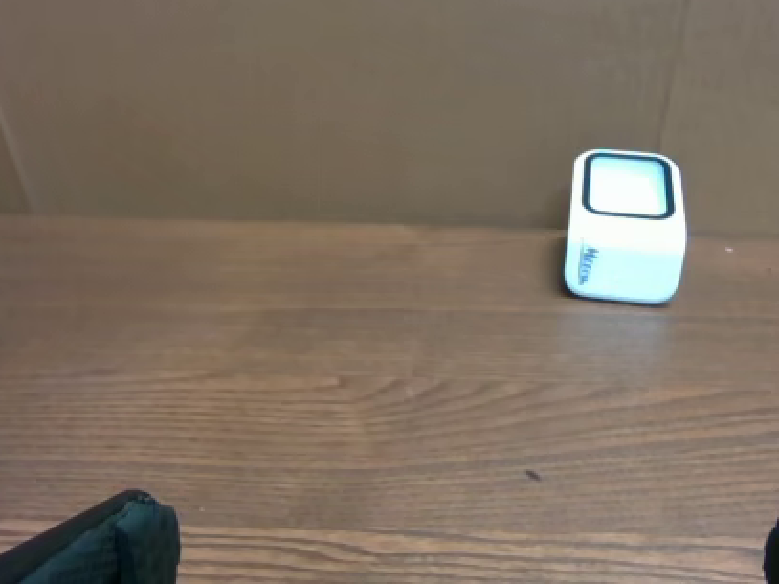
How much does the wrist need to advance for the fingertips to be even with the scanner? About 15.3 inches along the axis.
Relative to the gripper, is the scanner on the left? no
